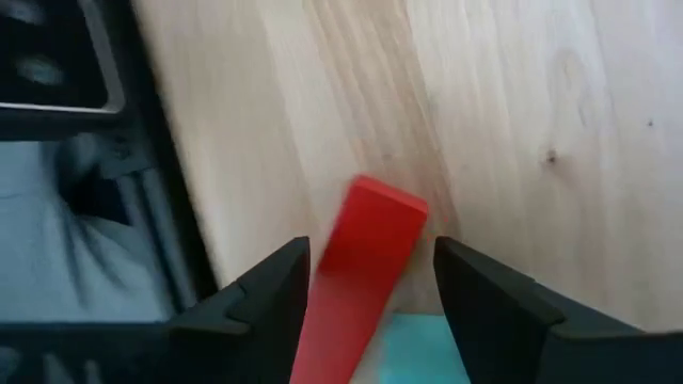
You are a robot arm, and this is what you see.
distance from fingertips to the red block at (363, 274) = 0.009 m
